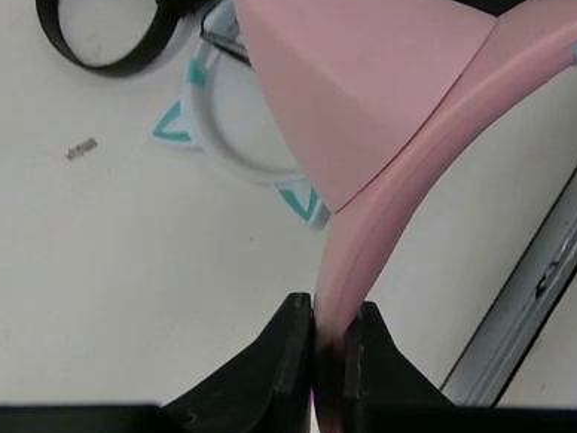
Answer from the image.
> Which is nearer to the camera, would you say: the point at x=156, y=307 or the point at x=387, y=228?
Out of the point at x=156, y=307 and the point at x=387, y=228, closest to the camera is the point at x=387, y=228.
> what is distance of the point at x=73, y=240 to the camera
From where the picture was taken, the point at x=73, y=240 is about 54.2 cm away.
> Does the point at x=429, y=67 sit beyond the 6 cm mark from the camera?
Yes
> Need depth of the point at x=545, y=110 from the camera.
Relative to the camera, the point at x=545, y=110 sits at a depth of 48.1 cm.
> I want to know how far the point at x=211, y=411 is from the camera.
The distance between the lens and the point at x=211, y=411 is 7.9 cm.
> How much distance lies between the point at x=211, y=411 and the point at x=387, y=228, point to point?
A straight line from the point at x=211, y=411 to the point at x=387, y=228 would be 5.1 cm long.
